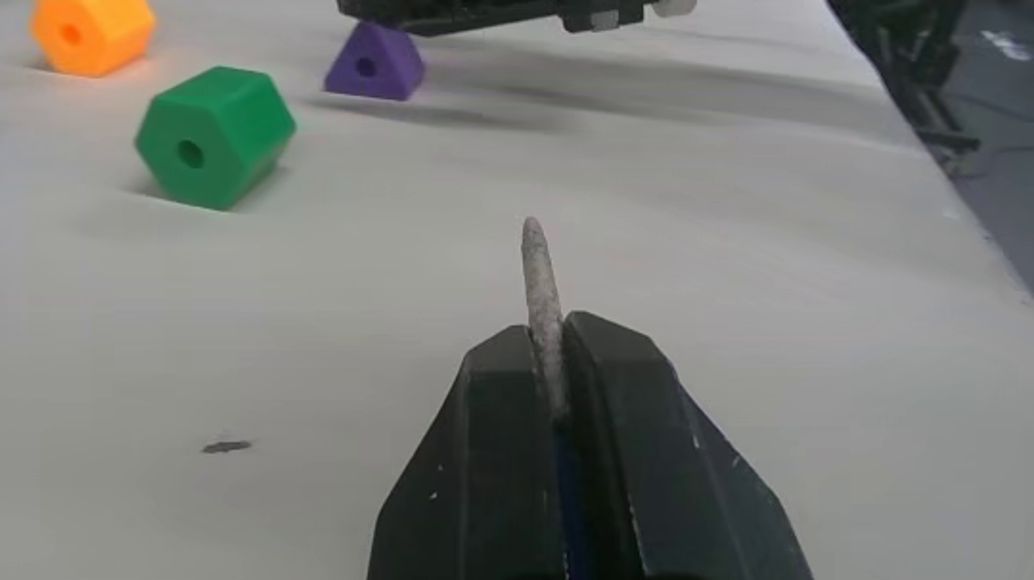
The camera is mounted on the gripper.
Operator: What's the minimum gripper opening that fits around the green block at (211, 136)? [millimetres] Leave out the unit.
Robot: 39
